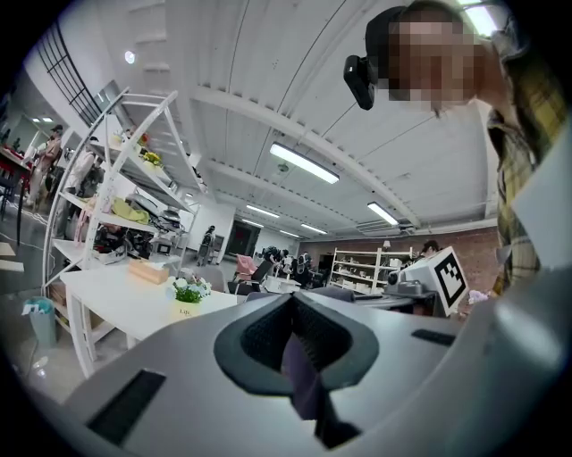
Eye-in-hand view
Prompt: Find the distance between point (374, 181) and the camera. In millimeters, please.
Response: The depth is 2220 mm.

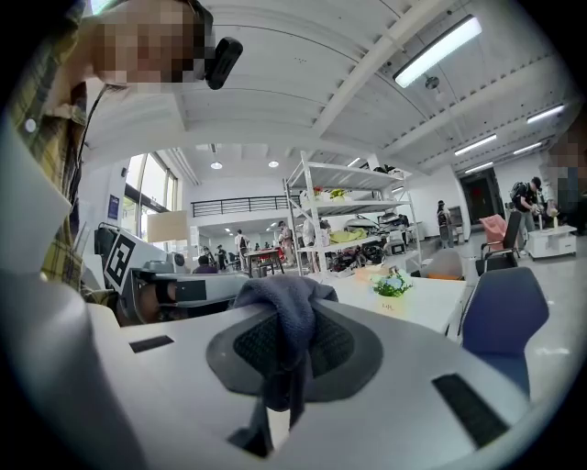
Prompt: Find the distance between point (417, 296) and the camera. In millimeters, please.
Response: The depth is 504 mm.

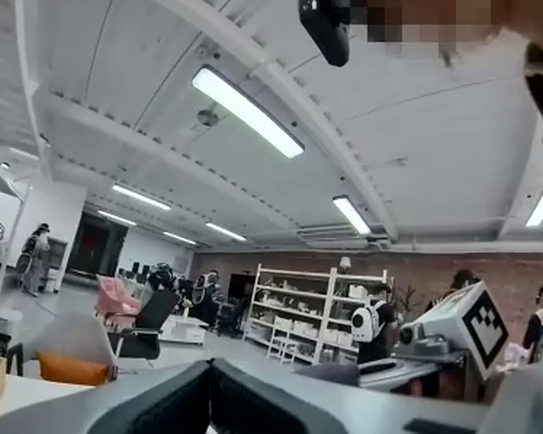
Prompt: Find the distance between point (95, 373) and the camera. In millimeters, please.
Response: The depth is 619 mm.

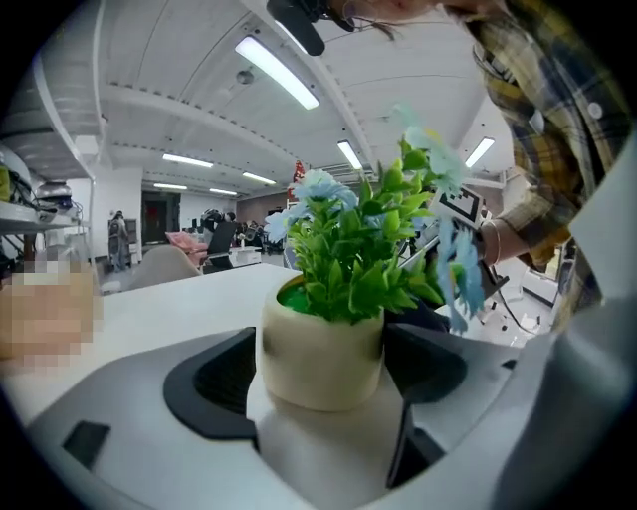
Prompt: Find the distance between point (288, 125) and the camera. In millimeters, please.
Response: The depth is 2339 mm.

